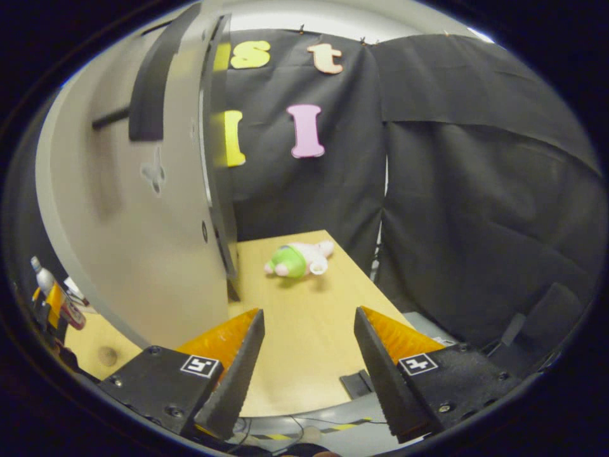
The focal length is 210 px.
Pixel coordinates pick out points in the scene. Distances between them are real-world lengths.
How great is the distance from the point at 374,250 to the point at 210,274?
101.7 cm

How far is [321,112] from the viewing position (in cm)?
79.7

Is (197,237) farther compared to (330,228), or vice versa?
(330,228)

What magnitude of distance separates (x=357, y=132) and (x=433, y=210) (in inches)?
21.27

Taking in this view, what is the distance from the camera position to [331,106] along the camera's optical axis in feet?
2.60

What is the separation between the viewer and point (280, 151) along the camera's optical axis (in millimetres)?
816

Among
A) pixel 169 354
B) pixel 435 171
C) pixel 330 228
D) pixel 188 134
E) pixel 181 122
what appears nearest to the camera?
pixel 169 354

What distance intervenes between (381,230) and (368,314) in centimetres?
102.4

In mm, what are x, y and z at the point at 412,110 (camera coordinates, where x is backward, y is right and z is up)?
(-683, 495, 617)

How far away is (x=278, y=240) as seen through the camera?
0.81 m

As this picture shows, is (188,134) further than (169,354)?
Yes

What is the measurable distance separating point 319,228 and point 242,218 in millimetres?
374

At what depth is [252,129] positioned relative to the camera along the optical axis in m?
0.76

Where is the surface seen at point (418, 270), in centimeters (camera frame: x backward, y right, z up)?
(-91.0, 58.8, -24.3)

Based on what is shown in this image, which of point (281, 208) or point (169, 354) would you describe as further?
point (281, 208)

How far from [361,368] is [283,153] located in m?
0.89

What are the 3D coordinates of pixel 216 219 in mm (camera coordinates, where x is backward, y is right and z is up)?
(-392, -181, 21)

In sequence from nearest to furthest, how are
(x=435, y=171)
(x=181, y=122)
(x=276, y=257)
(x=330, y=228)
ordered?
(x=181, y=122), (x=276, y=257), (x=435, y=171), (x=330, y=228)

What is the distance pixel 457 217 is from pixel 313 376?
0.83m

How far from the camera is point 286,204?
2.955 feet

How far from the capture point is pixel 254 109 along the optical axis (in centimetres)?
72.8

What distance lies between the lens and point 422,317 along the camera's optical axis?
988 millimetres

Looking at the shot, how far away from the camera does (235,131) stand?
71.8 centimetres
